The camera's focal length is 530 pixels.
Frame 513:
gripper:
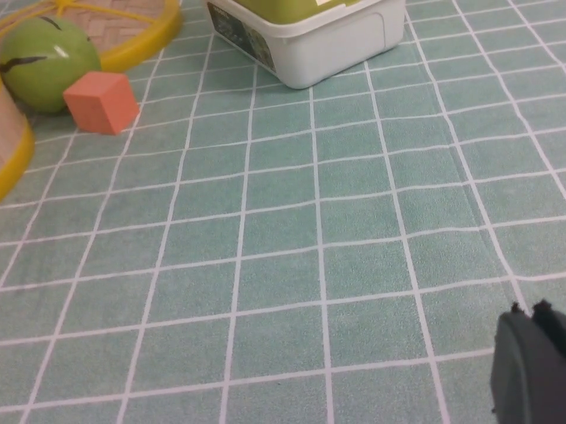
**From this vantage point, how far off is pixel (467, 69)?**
The camera is 0.42 meters from pixel (467, 69).

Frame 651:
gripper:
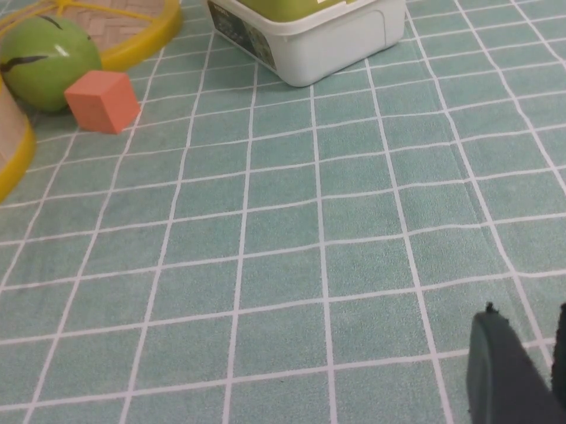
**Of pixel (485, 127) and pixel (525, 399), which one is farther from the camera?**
Farther: pixel (485, 127)

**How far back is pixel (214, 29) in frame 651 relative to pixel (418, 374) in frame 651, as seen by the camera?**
0.32 meters behind.

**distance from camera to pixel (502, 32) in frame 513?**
The depth is 0.46 meters.

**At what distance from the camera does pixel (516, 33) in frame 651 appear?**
The depth is 0.45 meters.

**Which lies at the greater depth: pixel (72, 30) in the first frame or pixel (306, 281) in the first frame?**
Looks like pixel (72, 30) in the first frame.

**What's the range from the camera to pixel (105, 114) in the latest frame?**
Close to 0.43 meters.

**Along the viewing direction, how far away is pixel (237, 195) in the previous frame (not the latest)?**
Close to 0.36 meters.

